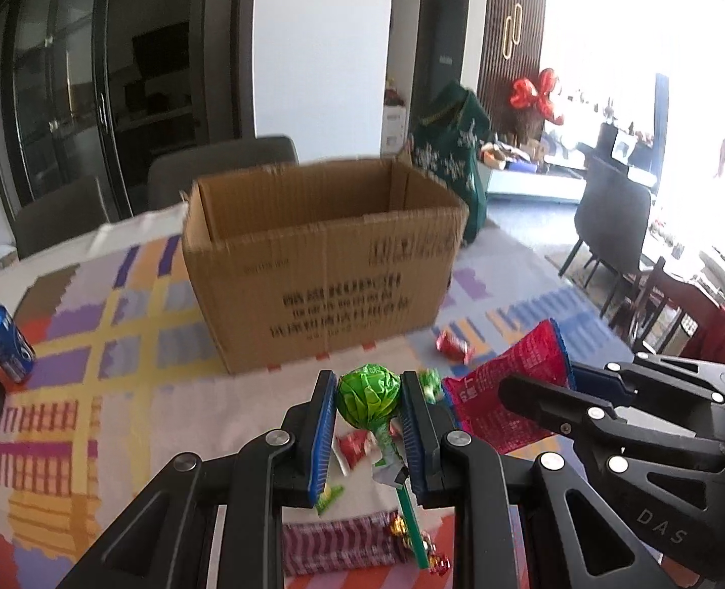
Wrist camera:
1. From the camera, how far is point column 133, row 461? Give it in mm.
196 millimetres
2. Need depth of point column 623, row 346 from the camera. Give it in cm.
32.8 centimetres
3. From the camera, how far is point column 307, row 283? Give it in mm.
238 millimetres
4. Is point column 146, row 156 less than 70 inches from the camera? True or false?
False
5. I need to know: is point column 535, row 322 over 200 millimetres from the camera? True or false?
True
